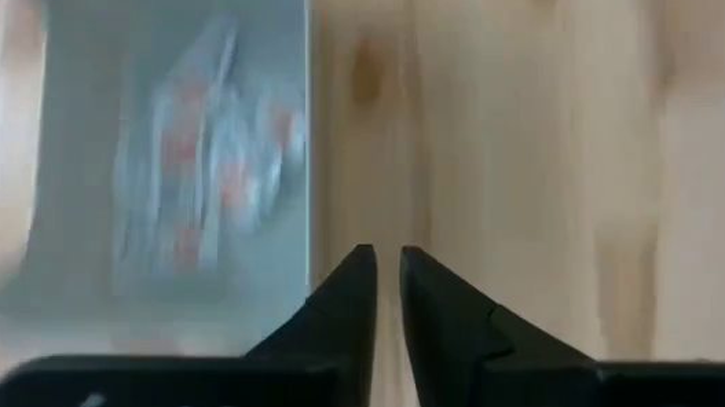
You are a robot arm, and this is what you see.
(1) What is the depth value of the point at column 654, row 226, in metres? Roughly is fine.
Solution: 0.23 metres
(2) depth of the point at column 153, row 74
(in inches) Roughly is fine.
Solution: 10 inches
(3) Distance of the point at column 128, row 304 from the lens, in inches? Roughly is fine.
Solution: 10 inches
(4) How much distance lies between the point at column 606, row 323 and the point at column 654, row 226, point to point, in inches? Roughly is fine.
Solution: 2 inches
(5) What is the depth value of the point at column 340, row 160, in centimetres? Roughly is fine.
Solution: 25 centimetres
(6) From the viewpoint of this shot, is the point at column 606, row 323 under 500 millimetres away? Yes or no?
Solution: Yes
